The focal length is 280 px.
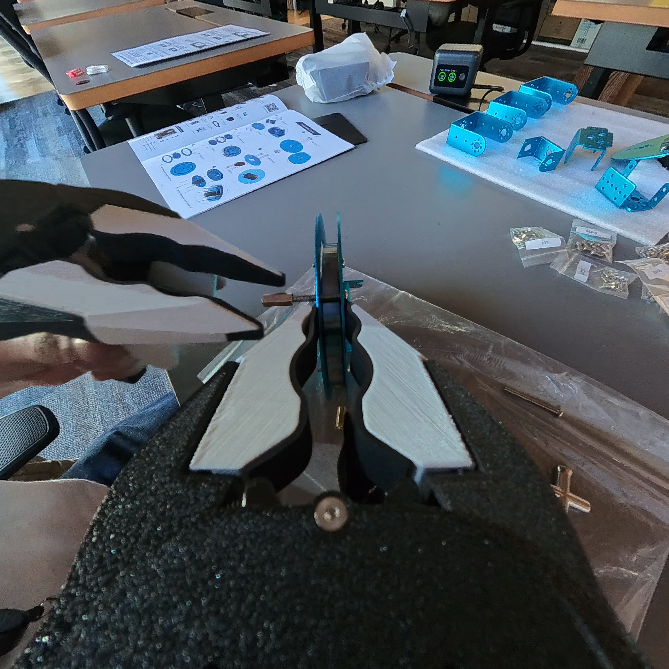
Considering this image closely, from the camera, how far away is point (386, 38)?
3272mm

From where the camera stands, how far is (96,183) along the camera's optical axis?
0.44 metres

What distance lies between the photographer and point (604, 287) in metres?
0.26

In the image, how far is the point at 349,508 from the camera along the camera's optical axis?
0.173 feet

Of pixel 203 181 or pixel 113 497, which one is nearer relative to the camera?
pixel 113 497

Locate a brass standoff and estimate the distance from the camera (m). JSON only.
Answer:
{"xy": [275, 299], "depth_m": 0.141}

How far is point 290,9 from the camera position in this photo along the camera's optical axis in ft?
11.82

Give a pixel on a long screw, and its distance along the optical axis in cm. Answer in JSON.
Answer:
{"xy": [532, 400], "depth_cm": 20.3}

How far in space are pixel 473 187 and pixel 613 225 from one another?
151 mm

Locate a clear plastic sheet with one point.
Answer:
[507, 398]

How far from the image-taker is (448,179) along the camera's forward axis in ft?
1.23

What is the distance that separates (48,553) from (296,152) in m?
0.52

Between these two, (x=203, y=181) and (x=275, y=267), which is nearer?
(x=275, y=267)

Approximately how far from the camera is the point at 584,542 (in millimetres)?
159

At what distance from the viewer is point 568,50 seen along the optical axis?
9.344 ft

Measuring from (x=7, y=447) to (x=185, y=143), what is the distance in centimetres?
50.7

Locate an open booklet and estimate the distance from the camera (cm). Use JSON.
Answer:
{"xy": [239, 152], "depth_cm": 45.4}

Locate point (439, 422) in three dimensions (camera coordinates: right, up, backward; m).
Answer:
(0.028, -0.023, -0.073)

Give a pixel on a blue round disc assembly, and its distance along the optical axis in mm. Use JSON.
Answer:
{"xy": [327, 253], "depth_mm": 136}

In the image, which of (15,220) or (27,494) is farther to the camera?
(27,494)

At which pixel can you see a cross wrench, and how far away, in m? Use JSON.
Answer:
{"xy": [576, 502], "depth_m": 0.165}

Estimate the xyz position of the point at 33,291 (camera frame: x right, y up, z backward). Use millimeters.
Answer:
(-117, 17, -109)

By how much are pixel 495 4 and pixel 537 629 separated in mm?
2060
